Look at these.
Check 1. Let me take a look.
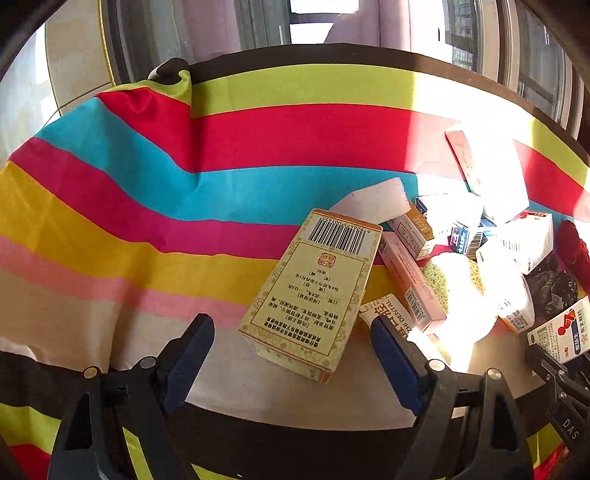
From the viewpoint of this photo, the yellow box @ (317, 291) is 11.1 cm away.
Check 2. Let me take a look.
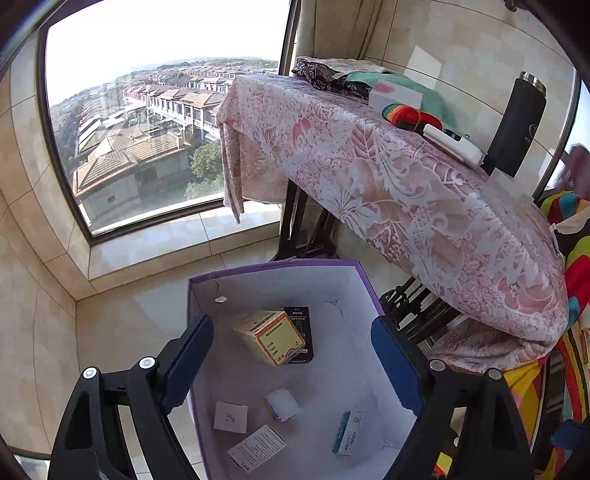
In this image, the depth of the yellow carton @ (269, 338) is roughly 23.6 cm.
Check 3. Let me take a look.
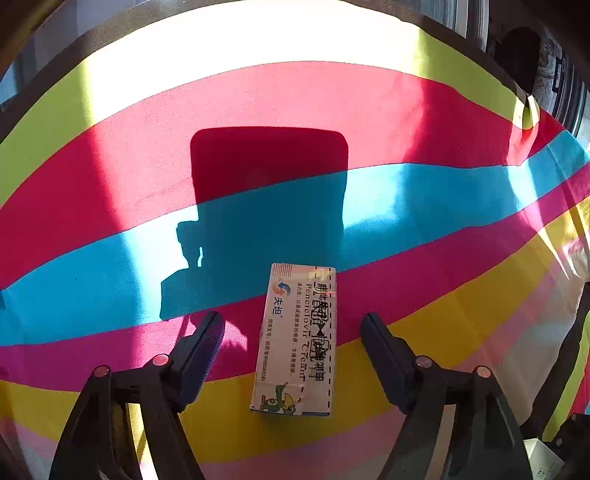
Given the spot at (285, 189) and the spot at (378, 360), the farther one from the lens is the spot at (285, 189).
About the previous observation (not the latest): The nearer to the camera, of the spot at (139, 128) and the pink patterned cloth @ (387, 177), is the pink patterned cloth @ (387, 177).
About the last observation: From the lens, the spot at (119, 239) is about 12.8 cm away.
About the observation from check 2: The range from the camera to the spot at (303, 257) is 90.0 cm.
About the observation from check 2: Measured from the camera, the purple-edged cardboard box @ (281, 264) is 29.8 cm away.
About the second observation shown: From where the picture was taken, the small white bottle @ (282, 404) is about 24.0 cm away.
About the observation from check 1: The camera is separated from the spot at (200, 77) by 16.7 cm.
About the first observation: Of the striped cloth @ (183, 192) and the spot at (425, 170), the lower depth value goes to the spot at (425, 170).
